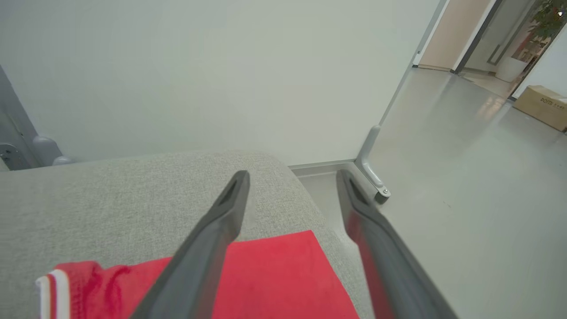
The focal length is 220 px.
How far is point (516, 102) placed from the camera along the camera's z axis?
2.237 meters

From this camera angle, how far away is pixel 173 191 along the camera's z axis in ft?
0.810

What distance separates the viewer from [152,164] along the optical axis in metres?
0.270
